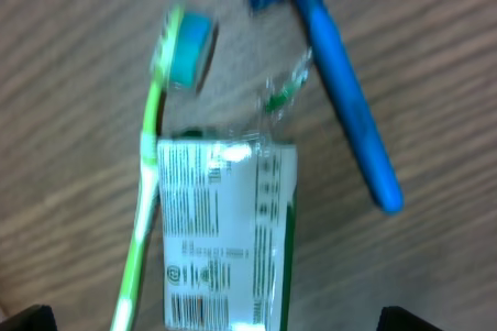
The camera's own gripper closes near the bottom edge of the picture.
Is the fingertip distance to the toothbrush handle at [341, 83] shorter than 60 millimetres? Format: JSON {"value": false}
